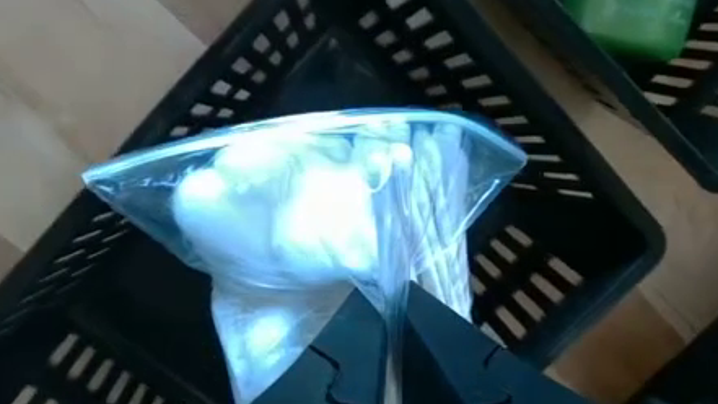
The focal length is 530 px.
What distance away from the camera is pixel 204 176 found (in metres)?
0.109

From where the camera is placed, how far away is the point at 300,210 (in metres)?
0.111

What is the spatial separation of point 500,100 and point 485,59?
15mm

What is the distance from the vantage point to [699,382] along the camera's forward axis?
0.643ft

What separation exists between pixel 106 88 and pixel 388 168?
0.307 feet

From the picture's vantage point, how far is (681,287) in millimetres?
201

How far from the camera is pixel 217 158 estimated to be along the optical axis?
4.27 inches

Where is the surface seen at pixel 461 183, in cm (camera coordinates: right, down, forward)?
(2.3, -0.4, 11.8)

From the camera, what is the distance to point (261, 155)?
0.109 meters

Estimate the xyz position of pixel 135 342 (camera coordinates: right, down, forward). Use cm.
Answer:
(-7.2, 4.6, 16.7)

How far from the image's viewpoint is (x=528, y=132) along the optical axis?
13.1 cm

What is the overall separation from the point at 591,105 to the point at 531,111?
2.78 inches

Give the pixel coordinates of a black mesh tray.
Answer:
(577,264)

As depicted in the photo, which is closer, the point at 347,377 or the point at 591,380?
the point at 347,377

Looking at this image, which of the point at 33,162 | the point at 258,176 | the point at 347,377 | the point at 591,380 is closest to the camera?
the point at 347,377

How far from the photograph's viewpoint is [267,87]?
0.153 metres

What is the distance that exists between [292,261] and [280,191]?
15 millimetres
